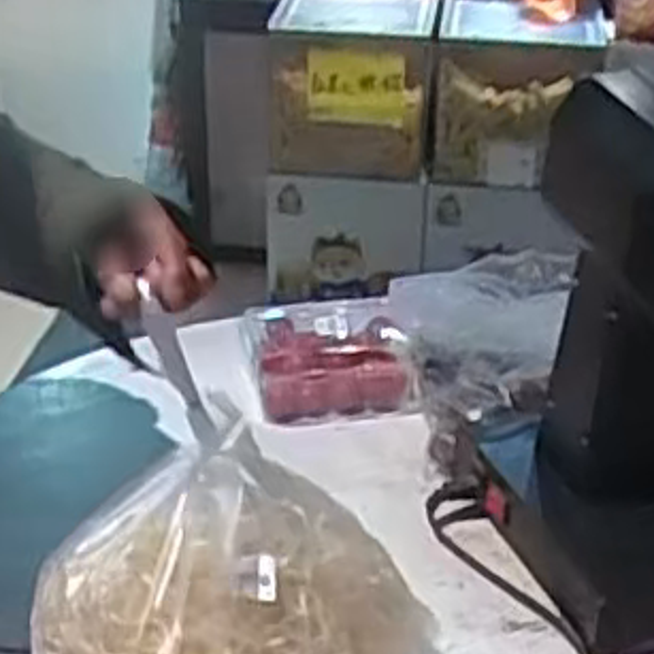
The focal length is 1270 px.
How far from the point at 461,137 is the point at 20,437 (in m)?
1.53

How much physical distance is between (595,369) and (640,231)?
10.7 centimetres

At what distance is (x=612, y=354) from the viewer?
3.047 feet

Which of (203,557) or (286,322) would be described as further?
(286,322)

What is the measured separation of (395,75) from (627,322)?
1.78 meters

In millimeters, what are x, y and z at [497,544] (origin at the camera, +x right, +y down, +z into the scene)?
(140, 178, 1034)

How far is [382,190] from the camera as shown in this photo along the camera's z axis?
2.78m

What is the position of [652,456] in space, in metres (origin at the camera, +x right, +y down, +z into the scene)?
(0.262, 0.104, 1.017)

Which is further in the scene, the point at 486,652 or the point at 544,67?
the point at 544,67

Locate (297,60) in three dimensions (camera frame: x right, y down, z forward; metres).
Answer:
(-0.061, -0.544, 2.682)

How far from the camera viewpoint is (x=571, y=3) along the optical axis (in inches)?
99.34

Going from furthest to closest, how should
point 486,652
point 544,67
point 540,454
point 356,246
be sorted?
1. point 356,246
2. point 544,67
3. point 540,454
4. point 486,652

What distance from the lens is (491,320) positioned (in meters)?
1.17

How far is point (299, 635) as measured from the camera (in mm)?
840

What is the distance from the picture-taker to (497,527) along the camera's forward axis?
103.2cm

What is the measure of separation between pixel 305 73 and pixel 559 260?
1.52 metres

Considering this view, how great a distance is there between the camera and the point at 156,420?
1257mm

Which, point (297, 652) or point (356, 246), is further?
point (356, 246)

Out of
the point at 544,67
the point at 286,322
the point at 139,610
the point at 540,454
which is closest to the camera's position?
the point at 139,610

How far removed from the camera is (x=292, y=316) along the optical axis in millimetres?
1269

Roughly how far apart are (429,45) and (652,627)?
5.858ft

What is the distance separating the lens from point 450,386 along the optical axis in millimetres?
1175

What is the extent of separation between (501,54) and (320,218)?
56.9 cm
